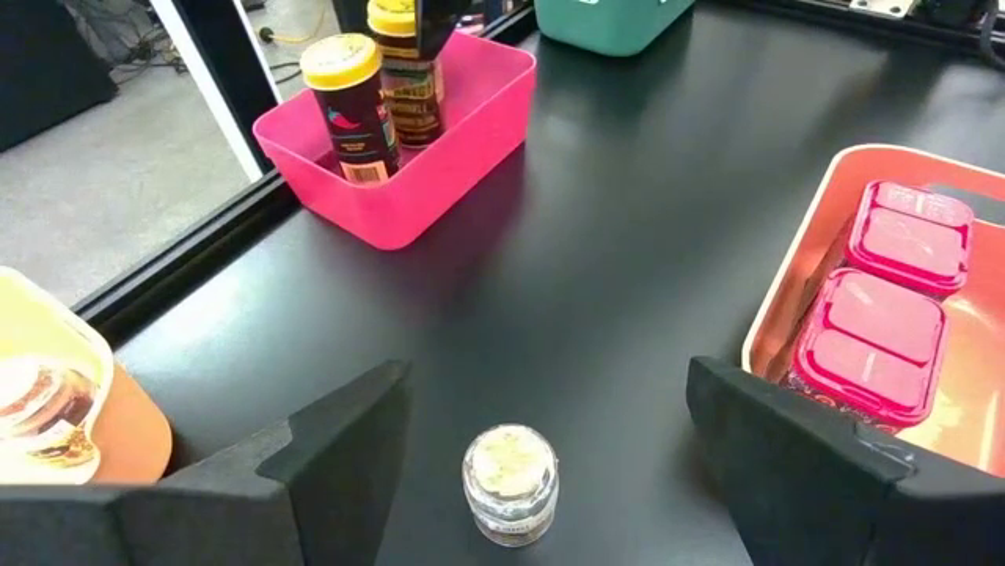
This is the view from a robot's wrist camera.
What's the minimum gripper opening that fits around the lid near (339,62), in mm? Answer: about 47 mm
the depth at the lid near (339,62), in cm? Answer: about 31.0 cm
